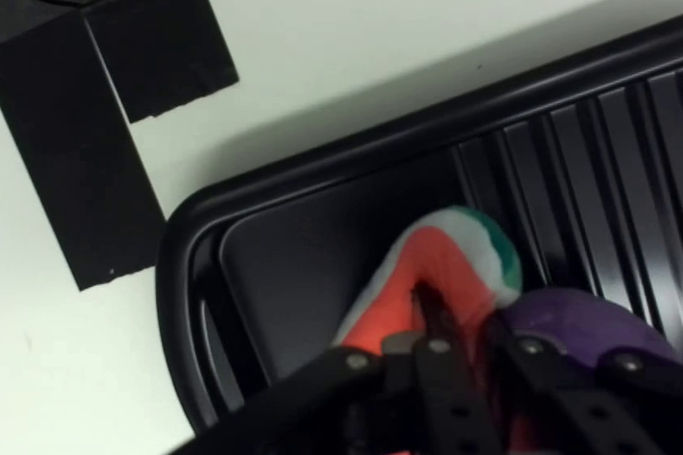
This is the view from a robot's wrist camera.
The longest measurement of the black tape at [45, 74] is around 108 mm.
From the lens, the black tray at [648, 157] is about 220 mm away.
